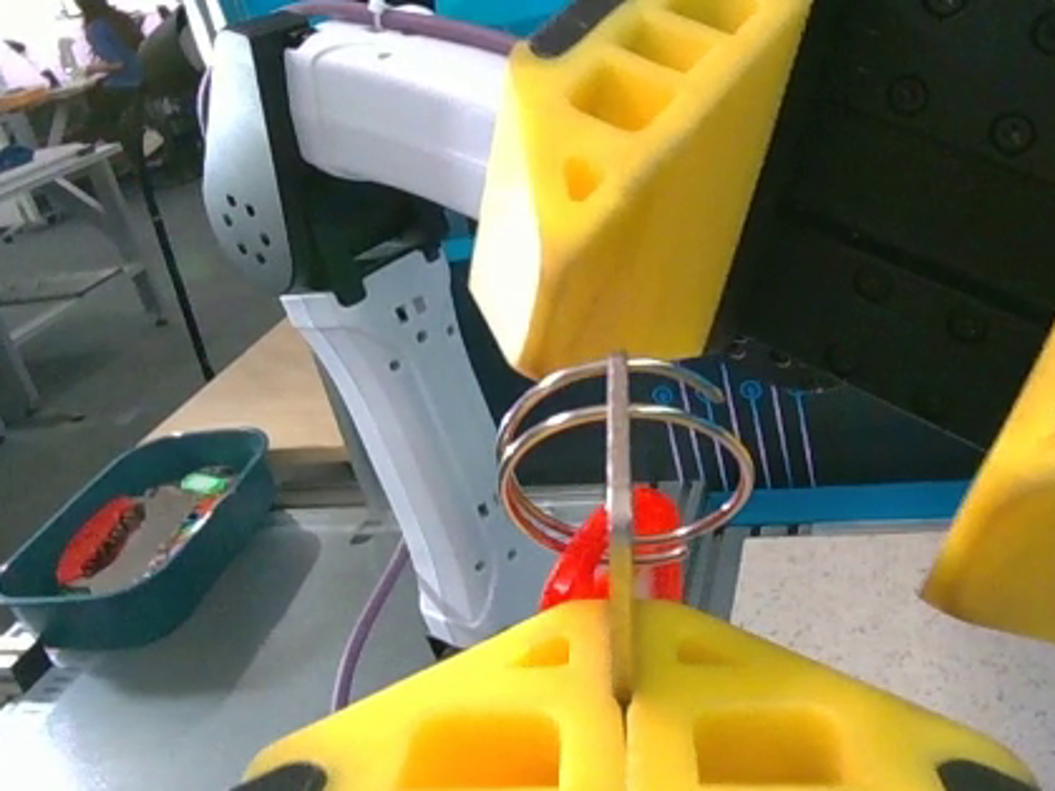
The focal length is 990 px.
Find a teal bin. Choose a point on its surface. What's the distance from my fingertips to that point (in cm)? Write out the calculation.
Where the fingertips would meet: at (627, 653), depth ≈ 9.3 cm
Teal bin: at (147, 610), depth ≈ 77.6 cm
Ahead = object depth − fingertip depth = 77.6 − 9.3 = 68.3 cm
Right of the fingertips ≈ -37.0 cm
Down from the fingertips ≈ 22.2 cm
Distance = √(ahead² + right² + down²) = √(68.3² + (-37.0)² + 22.2²) = 80.8 cm
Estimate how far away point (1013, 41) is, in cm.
13.7
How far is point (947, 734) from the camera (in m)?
0.066
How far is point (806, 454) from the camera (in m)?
0.807
